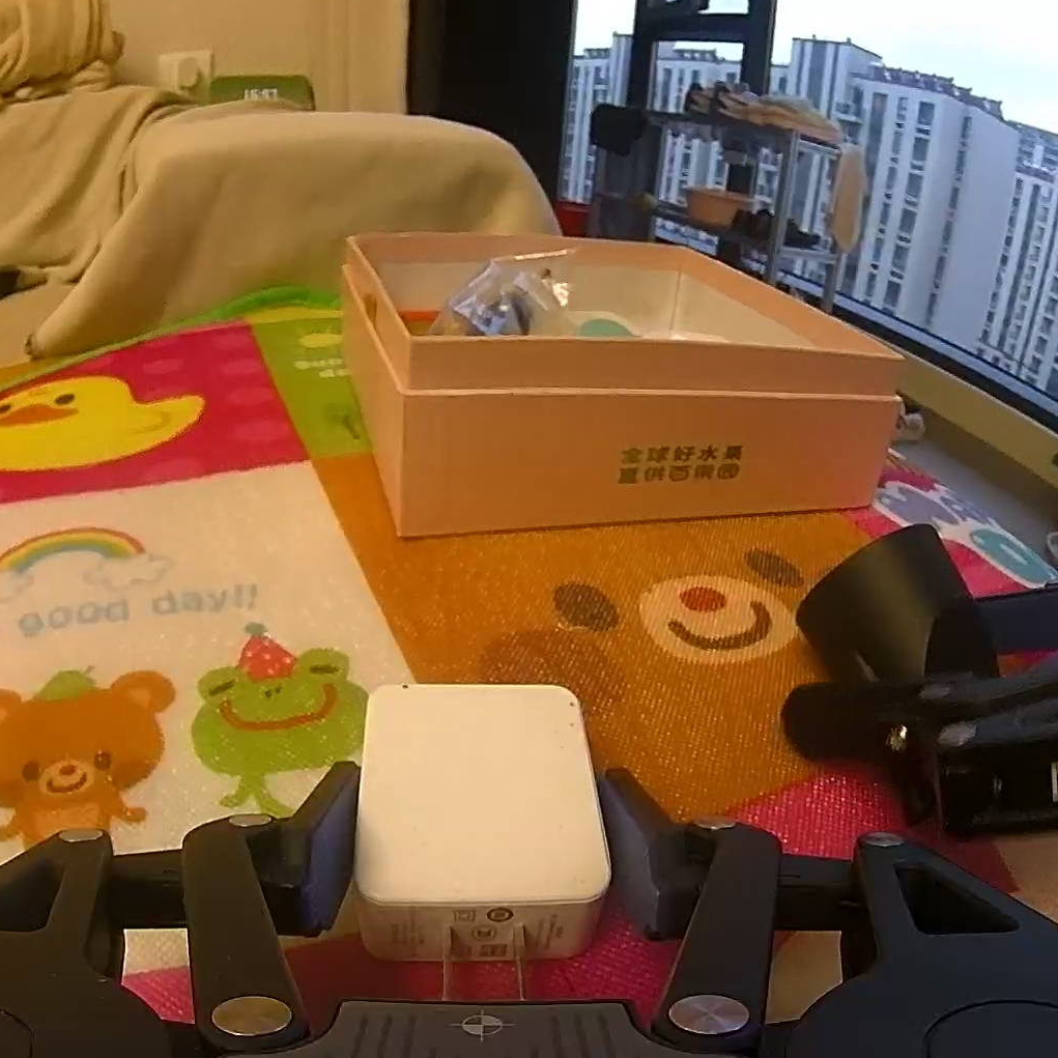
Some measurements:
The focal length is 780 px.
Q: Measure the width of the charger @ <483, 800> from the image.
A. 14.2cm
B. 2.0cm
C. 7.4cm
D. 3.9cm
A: D.
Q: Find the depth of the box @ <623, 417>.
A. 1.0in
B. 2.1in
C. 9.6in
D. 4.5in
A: C.
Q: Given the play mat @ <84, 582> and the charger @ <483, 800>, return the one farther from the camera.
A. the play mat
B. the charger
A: A.
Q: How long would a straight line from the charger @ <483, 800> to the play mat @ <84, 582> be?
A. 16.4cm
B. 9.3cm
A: A.
